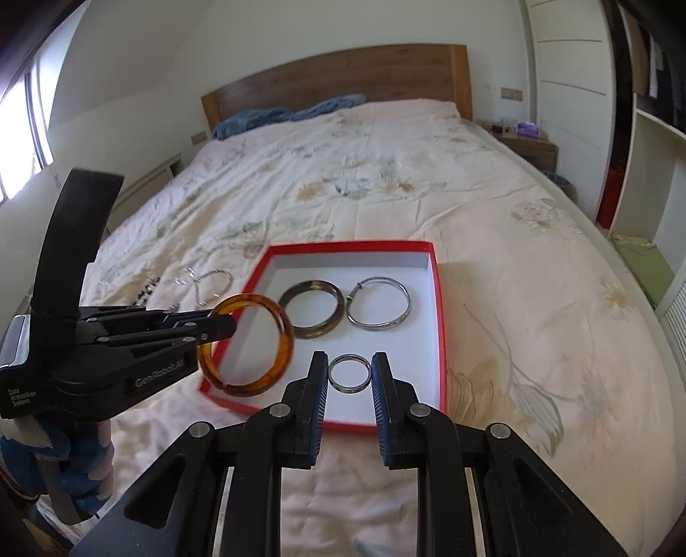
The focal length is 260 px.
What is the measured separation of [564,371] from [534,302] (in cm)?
8.3

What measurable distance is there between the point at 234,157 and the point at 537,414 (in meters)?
1.388

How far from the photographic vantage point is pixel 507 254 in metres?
0.282

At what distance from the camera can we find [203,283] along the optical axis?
0.363 metres

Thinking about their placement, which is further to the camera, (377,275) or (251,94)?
(251,94)

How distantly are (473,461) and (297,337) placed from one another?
228 mm

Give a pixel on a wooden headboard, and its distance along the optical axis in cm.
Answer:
(343, 82), 127.4 cm

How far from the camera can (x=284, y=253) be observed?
1.083ft

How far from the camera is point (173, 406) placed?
8.96 inches

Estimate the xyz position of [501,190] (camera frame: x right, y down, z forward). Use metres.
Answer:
(0.285, -0.190, 0.411)

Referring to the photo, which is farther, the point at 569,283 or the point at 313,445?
the point at 569,283

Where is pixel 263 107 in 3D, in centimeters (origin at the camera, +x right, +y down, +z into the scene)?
(-59.5, -127.1, 142.1)

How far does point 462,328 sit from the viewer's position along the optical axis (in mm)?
239

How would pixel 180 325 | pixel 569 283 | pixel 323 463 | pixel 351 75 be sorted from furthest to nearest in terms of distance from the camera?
1. pixel 351 75
2. pixel 569 283
3. pixel 323 463
4. pixel 180 325

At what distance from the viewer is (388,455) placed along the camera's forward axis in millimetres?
63

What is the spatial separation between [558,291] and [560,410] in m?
0.138

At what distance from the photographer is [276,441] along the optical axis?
0.064 m

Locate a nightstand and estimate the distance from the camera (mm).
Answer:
(527, 142), 1090 mm

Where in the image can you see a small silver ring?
[349,373]

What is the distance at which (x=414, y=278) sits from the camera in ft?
0.985
